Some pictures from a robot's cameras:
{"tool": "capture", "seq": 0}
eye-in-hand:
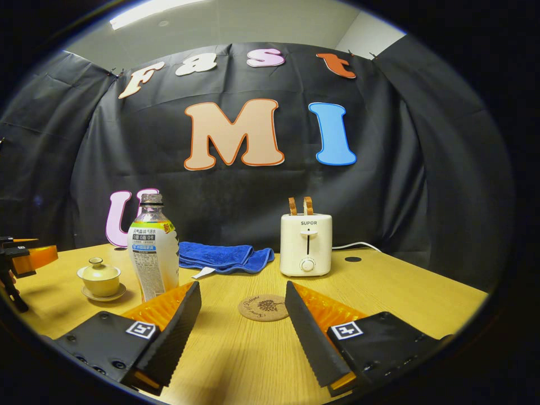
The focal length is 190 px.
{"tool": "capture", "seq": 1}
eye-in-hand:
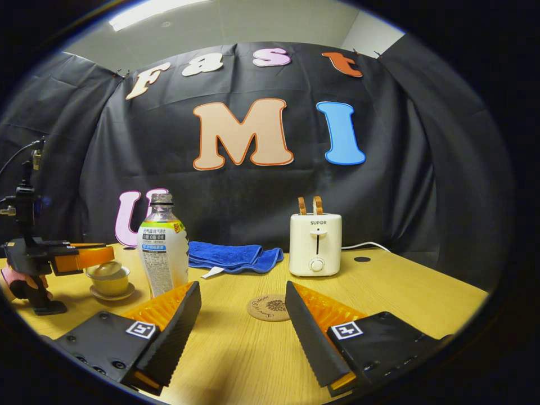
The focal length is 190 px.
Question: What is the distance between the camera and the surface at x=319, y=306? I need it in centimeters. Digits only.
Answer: 10.0

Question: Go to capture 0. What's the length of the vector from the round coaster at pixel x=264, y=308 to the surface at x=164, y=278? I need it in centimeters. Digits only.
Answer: 18.7

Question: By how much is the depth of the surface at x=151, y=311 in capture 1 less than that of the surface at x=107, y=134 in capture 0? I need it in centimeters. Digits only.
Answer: 44.2

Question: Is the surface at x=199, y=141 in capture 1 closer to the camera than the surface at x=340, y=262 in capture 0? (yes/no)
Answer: No.

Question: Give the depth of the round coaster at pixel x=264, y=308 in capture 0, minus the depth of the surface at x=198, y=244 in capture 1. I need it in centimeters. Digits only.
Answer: -39.5

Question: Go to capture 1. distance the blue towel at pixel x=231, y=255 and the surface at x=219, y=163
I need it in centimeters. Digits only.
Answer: 38.7

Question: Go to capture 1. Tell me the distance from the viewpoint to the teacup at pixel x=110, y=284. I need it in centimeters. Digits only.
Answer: 18.6

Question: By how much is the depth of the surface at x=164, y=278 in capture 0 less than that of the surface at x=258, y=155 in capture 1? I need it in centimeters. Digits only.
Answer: 47.3

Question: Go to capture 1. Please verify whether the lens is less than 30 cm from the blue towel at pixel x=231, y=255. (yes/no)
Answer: No.

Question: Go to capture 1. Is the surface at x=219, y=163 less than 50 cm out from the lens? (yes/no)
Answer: No.

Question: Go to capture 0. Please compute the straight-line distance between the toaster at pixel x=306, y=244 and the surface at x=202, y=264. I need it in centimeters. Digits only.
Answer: 29.4

